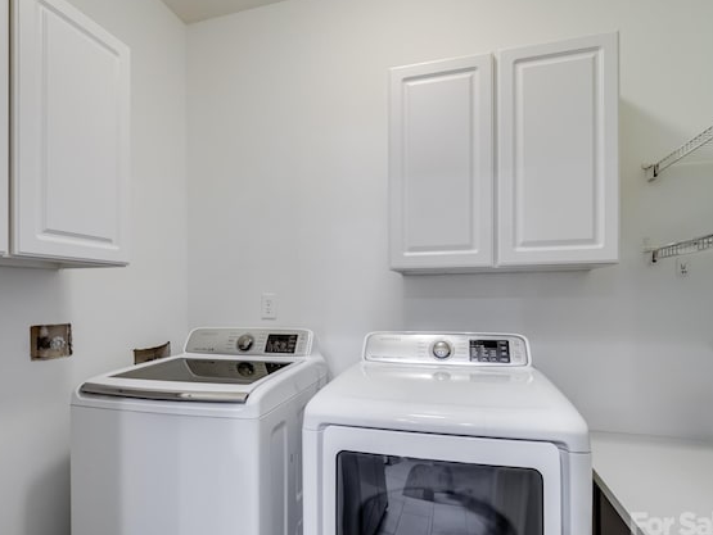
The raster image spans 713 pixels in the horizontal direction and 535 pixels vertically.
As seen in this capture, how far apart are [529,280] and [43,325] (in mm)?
1880

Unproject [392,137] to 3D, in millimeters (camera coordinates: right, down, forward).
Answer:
(139, -503, 1594)

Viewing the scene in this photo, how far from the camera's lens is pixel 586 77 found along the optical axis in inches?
55.1

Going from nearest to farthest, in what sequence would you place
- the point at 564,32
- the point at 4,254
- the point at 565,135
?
the point at 4,254
the point at 565,135
the point at 564,32

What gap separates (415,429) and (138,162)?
5.61 feet

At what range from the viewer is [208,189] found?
218 centimetres

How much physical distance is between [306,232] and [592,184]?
4.02ft

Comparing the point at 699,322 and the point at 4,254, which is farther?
the point at 699,322

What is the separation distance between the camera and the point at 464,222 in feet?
5.00

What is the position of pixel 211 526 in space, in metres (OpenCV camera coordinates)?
(-0.43, 0.77, 1.18)

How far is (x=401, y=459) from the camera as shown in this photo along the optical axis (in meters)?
1.04

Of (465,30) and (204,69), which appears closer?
(465,30)

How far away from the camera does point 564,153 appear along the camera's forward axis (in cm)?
141

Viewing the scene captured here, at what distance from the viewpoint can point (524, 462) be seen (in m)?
0.94

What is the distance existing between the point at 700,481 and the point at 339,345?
4.44ft

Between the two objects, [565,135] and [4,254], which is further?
[565,135]

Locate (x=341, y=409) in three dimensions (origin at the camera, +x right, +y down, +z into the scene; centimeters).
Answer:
(-4, 38, 107)

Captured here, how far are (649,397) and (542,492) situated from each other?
37.5 inches

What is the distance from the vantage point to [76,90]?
1240 millimetres

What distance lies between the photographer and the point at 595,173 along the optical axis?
1393mm

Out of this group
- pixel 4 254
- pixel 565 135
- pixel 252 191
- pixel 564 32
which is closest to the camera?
pixel 4 254

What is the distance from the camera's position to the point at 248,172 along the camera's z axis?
212 cm

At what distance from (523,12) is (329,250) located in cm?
133
